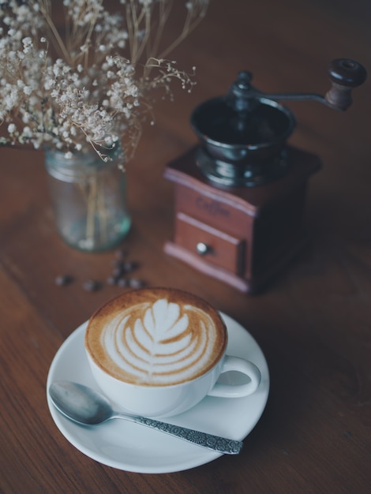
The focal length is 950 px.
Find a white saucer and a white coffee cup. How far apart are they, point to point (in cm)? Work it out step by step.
White saucer: pixel (152, 442), depth ≈ 63.9 cm
White coffee cup: pixel (164, 370), depth ≈ 63.5 cm
Gap across the image ≈ 5.0 cm
Depth gap = 63.9 − 63.5 = 0.4 cm
Straight-line distance = √(gap across the image² + depth gap²) = √(5.0² + 0.4²) = 5.0 cm
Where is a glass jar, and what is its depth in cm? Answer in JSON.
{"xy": [88, 198], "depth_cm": 82.9}
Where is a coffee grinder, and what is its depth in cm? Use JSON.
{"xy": [248, 181], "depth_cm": 75.9}
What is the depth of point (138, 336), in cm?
65.8
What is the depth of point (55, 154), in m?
0.769
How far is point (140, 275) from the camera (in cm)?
80.2
